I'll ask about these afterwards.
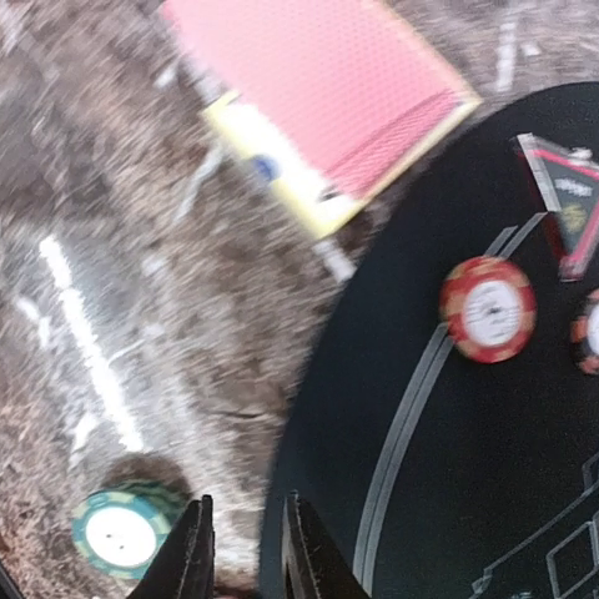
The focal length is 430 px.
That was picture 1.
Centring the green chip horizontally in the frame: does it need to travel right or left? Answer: Right.
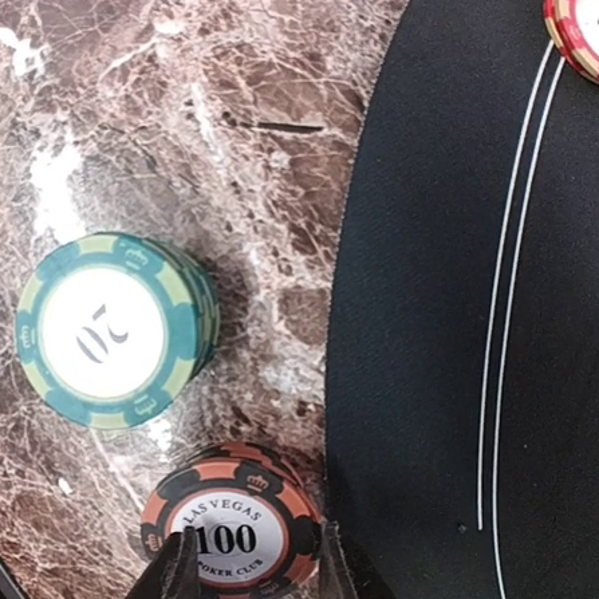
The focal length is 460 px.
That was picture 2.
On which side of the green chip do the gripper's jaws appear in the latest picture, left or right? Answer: Right.
